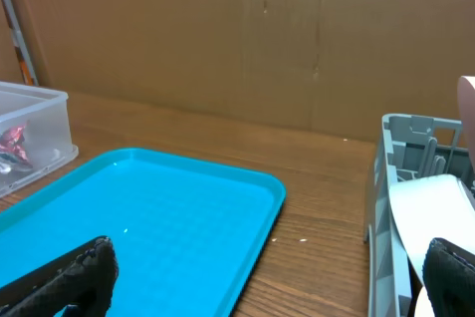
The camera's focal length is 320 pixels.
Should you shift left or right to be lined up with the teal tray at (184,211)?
The side of the gripper that the teal tray is on is the left.
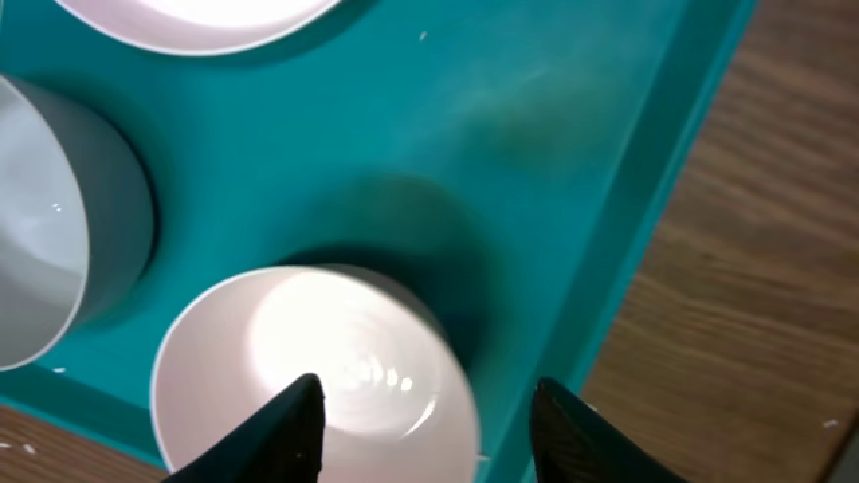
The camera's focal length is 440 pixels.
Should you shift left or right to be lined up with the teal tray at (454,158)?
The side of the gripper that the teal tray is on is the right.
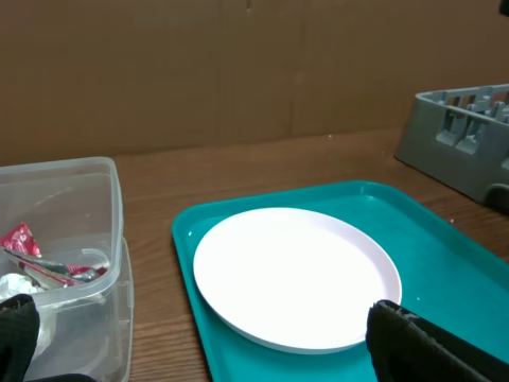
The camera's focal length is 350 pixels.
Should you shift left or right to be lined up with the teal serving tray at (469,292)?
The side of the gripper that the teal serving tray is on is the right.
